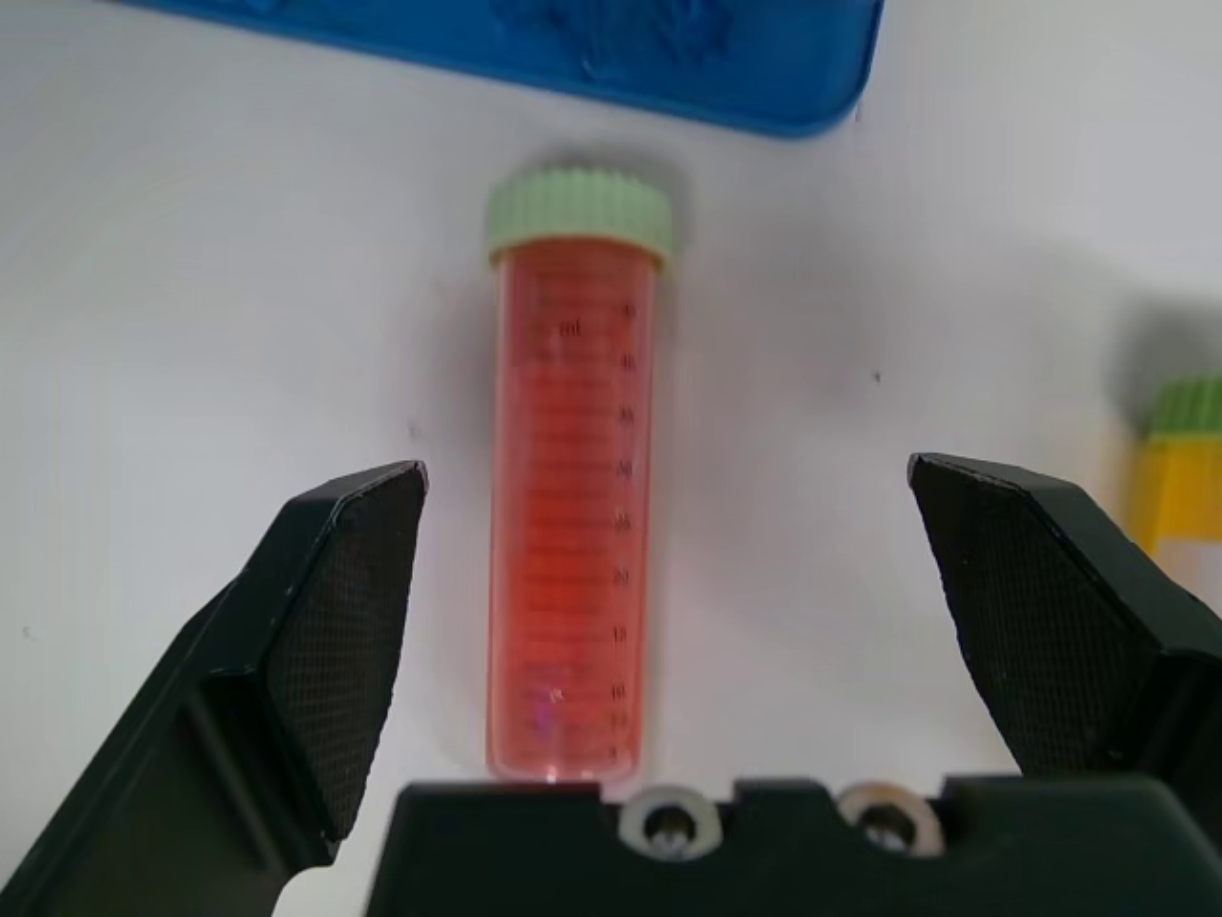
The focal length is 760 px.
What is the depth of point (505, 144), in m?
0.16
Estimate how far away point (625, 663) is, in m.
0.13
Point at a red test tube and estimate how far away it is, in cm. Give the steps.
Position in the image: (573, 516)
Endpoints: (493, 473), (650, 473)
Span in pixels = 650 − 493 = 157 px
Actual span ≈ 2.8 cm
Depth = focal length × actual span / span in pixels = 760 × 2.8 / 157 = 13.6 cm
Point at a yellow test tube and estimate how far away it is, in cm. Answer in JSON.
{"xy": [1184, 478], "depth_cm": 14.2}
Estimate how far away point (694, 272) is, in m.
0.15
